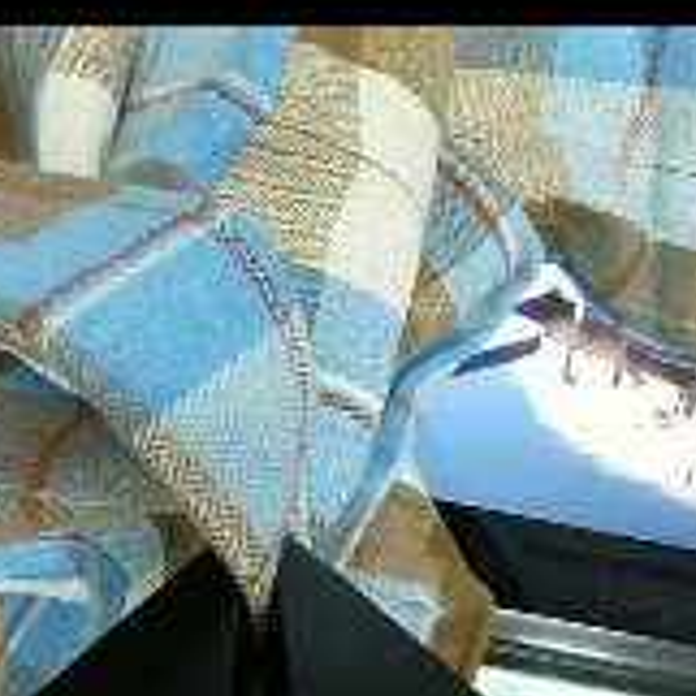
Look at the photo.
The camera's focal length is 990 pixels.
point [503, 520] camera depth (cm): 35.0
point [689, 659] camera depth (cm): 35.8
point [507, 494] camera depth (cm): 34.7
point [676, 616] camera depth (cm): 35.6
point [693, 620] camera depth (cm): 35.6
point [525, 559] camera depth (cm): 35.3
